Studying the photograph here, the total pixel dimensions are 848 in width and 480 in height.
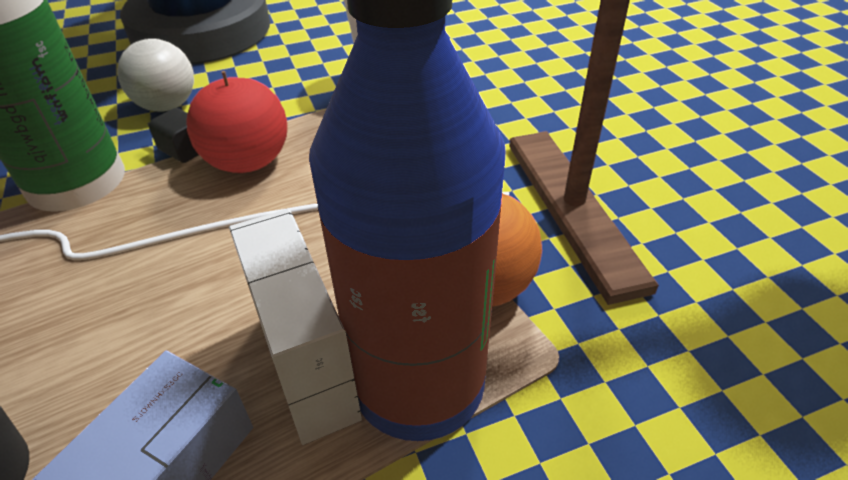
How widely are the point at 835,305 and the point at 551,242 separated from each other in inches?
6.36

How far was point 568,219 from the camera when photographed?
0.376m

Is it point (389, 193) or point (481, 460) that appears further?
point (481, 460)

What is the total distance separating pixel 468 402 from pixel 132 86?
1.201 ft

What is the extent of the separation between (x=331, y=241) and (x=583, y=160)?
0.670 ft

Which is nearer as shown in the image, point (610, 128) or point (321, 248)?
point (321, 248)

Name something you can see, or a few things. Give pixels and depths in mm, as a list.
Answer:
- box [298,325]: 241 mm
- plug [173,135]: 424 mm

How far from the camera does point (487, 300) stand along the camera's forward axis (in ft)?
0.778

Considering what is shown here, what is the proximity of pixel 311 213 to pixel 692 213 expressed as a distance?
0.832ft

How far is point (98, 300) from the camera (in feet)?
1.143

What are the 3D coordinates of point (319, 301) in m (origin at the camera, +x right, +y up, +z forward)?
(-0.044, -0.026, 0.249)

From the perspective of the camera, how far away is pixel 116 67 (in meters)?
0.557

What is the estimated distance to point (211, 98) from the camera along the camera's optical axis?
1.287 feet

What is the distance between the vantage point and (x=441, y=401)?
260 millimetres

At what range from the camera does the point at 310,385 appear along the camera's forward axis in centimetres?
25.3

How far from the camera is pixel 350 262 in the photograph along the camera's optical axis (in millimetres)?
206

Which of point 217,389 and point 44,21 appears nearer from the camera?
point 217,389

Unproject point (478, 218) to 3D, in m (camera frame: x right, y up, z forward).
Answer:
(0.018, 0.007, 0.195)
